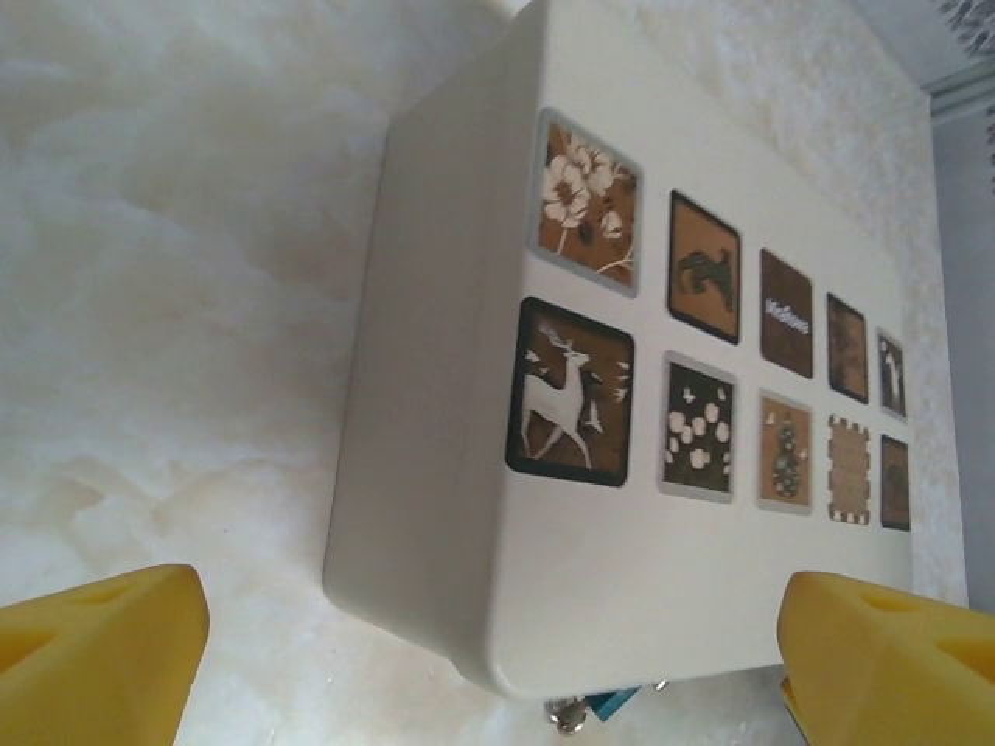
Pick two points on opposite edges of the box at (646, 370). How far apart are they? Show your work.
Real span: about 17.4 cm
Edges: (601, 691), (688, 78)
Span in the image = sqrt((688 - 601)^2 + (691 - 78)^2) = 619 px
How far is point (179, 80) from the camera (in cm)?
17.5
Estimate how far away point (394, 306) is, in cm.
18.4
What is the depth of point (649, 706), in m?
0.277
